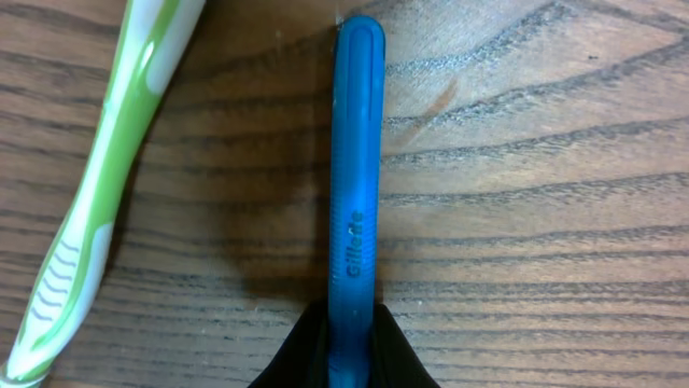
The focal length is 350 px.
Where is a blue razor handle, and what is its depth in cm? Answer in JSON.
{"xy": [360, 55], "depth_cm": 7.1}
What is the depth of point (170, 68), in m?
0.072
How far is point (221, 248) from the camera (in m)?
0.090
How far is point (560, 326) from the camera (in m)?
0.102
